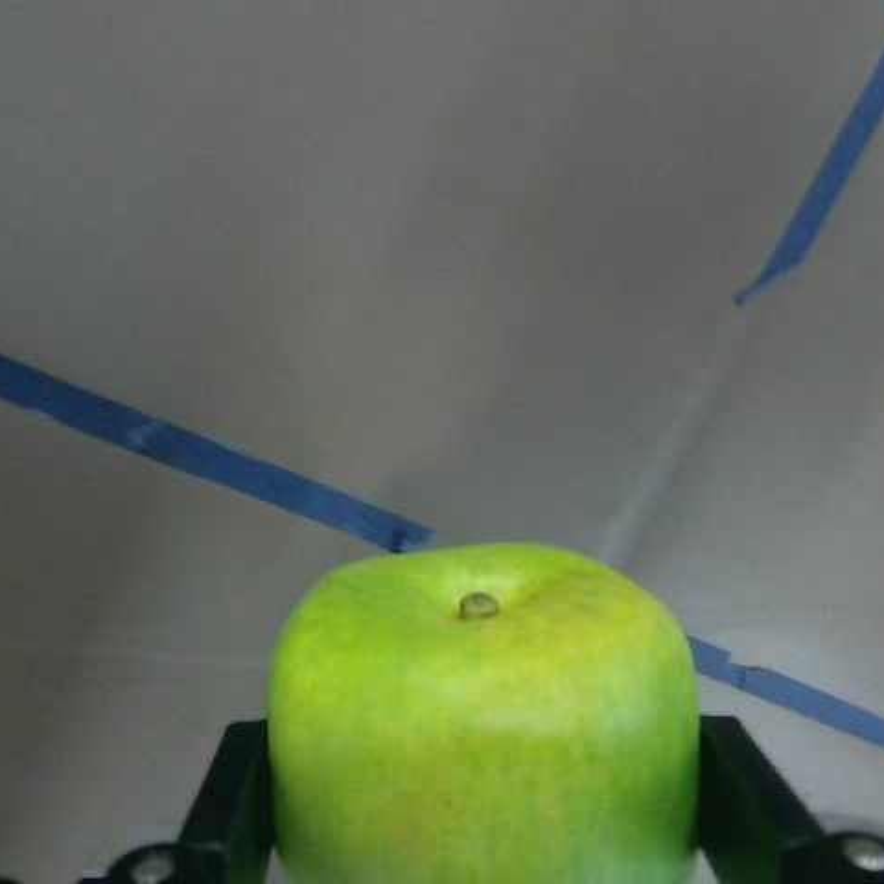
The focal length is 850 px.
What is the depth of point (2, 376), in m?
0.20
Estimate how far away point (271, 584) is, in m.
0.23
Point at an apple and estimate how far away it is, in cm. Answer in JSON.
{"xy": [483, 708], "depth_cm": 13.3}
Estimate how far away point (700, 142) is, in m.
0.23
